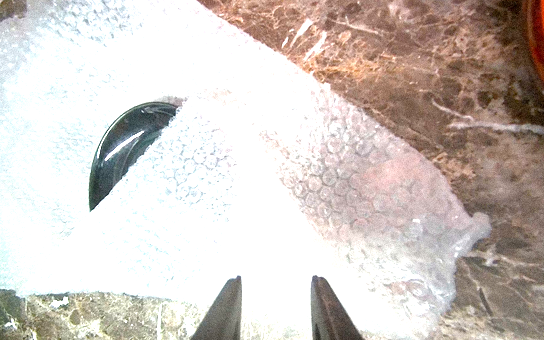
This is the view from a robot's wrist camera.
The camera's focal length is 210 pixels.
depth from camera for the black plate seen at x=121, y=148 183 millimetres
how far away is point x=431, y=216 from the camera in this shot 137 millimetres
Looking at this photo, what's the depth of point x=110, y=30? 215 millimetres
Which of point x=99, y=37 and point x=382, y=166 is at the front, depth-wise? point x=382, y=166
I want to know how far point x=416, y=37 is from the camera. 141 millimetres
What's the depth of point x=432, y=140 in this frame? 137 millimetres
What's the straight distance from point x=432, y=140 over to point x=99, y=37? 320 millimetres
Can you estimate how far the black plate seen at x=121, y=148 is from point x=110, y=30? 127 millimetres
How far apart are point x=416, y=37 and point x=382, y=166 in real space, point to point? 84 millimetres
